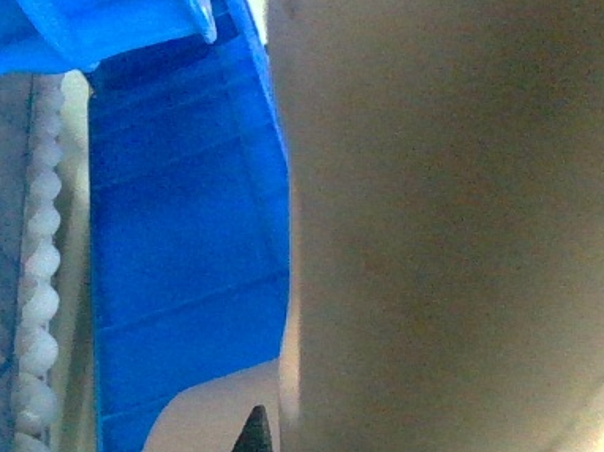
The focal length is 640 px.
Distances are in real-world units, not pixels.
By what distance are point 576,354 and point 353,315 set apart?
17mm

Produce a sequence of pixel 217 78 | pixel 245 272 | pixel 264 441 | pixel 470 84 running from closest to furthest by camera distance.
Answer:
pixel 470 84 < pixel 264 441 < pixel 245 272 < pixel 217 78

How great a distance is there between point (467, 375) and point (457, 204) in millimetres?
14

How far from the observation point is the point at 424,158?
0.042 meters

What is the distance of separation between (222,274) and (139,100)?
223 millimetres

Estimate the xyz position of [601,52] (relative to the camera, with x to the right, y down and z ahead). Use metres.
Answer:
(0.017, -0.010, 0.038)

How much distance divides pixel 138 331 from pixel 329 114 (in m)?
0.370

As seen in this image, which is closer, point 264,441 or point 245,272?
point 264,441

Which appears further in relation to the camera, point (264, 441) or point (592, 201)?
point (264, 441)

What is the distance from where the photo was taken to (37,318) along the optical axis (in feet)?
1.414

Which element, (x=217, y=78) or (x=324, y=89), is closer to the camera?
(x=324, y=89)

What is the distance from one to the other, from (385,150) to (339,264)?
0.010 metres

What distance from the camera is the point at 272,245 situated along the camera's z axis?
41.8 centimetres

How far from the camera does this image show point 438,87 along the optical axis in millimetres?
40

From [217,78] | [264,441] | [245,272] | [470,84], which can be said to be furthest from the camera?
[217,78]

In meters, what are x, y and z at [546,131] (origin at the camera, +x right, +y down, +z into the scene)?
(0.015, -0.006, 0.040)

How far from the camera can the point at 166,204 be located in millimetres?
466

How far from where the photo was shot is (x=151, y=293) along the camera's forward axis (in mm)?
412

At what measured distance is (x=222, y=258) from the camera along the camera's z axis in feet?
1.375

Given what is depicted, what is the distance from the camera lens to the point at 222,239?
43.2 centimetres

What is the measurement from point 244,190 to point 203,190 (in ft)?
0.107

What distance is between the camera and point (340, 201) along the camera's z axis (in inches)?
1.82

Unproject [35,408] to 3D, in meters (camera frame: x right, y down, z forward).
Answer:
(-0.163, 0.112, 0.376)
